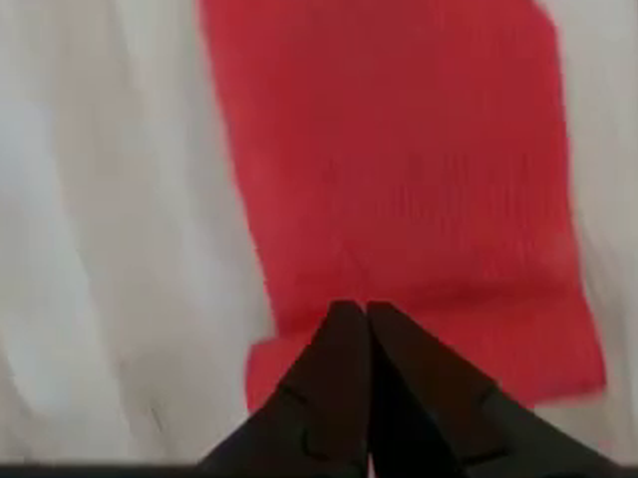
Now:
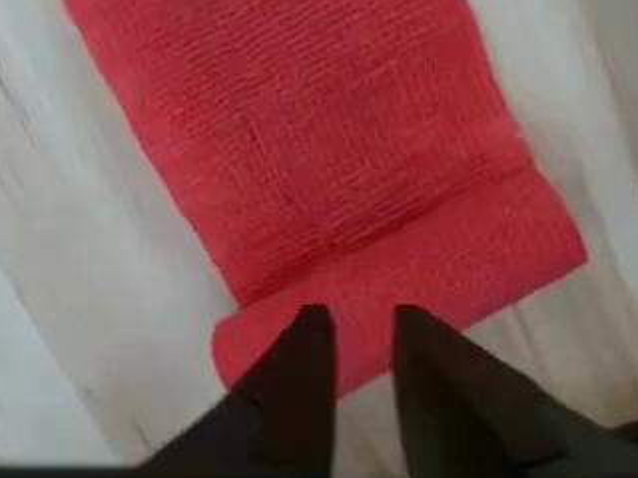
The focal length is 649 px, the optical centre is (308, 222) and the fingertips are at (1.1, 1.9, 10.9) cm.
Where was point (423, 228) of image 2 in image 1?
[466, 317]
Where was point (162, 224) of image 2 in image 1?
[230, 239]
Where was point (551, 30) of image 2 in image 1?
[633, 169]
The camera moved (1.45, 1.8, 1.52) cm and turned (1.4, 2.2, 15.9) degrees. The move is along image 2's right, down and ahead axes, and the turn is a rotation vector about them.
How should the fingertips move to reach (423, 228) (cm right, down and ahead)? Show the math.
In image 1: (466, 317)
Lens distortion: small
With the camera's turn undone = (466, 317) rotated by (-1.4, -2.2, -15.9) degrees = (463, 289)
Shift in y = 289 - 228 = 61 px
Pixels from centre = 289 - 222 = 67 px
Depth = (focal length · move down - pixels from centre · move ahead) / shift = (649 · 1.8 - 67 · 1.52) / 61 = (1168.2 - 101.84) / 61 = 1066.36 / 61 = 17.5 cm
Right of the camera = (x - centre x) · depth / focal length = (423 - 308) · 17.5 / 649 = 3.1 cm
Down from the camera = (y - centre y) · depth / focal length = (228 - 222) · 17.5 / 649 = 0.2 cm
From the fingertips = (right, down, depth) - fingertips = (3.1, 0.2, 17.5) - (1.1, 1.9, 10.9) = (2.0, -1.7, 6.6) cm
Is that point where the fingertips would close? no
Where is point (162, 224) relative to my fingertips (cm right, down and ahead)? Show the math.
In image 1: (230, 239)
Lens distortion: small
With the camera's turn undone = (230, 239) rotated by (-1.4, -2.2, -15.9) degrees = (215, 279)
Shift in y = 279 - 224 = 55 px
Pixels from centre = 279 - 222 = 57 px
Depth = (focal length · move down - pixels from centre · move ahead) / shift = (649 · 1.8 - 57 · 1.52) / 55 = (1168.2 - 86.64) / 55 = 1081.56 / 55 = 19.7 cm
Right of the camera = (x - centre x) · depth / focal length = (162 - 308) · 19.7 / 649 = -4.4 cm
Down from the camera = (y - centre y) · depth / focal length = (224 - 222) · 19.7 / 649 = 0.1 cm
From the fingertips = (right, down, depth) - fingertips = (-4.4, 0.1, 19.7) - (1.1, 1.9, 10.9) = (-5.5, -1.8, 8.8) cm
Is that point where the fingertips would close? no
